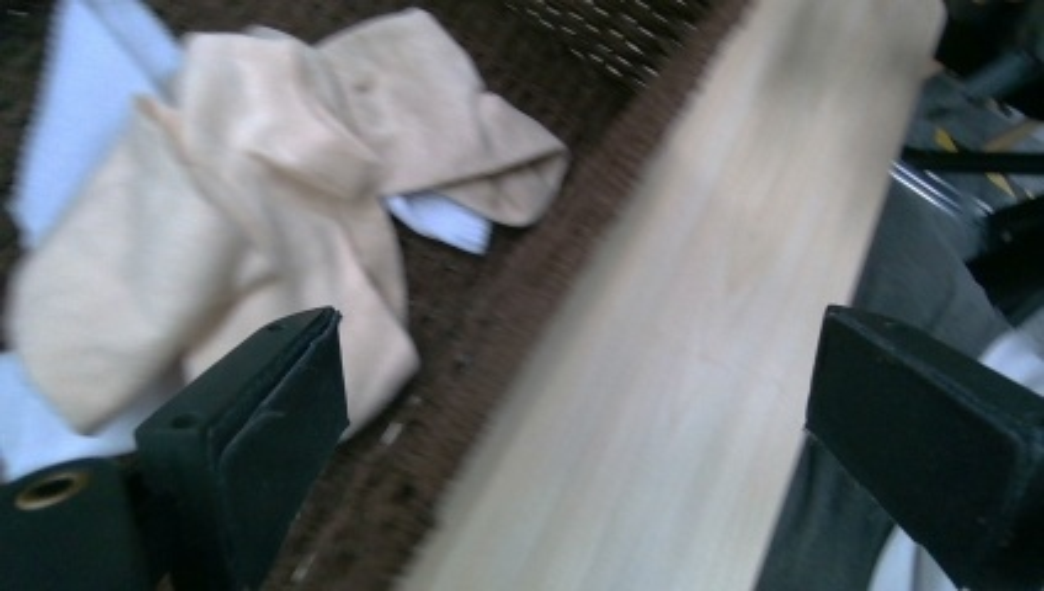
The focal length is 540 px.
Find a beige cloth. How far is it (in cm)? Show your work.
Pixel: (227, 230)
Edge pixels: (166, 368), (441, 31)
Size in the image = sqrt((441 - 166)^2 + (368 - 31)^2) = 435 px
Actual size ≈ 18.2 cm
Distance from the camera = focal length * actual size / size in the image = 540 * 18.2 / 435 = 22.6 cm
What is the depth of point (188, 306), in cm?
19.4
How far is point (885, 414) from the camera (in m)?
0.076
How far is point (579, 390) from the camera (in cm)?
25.8
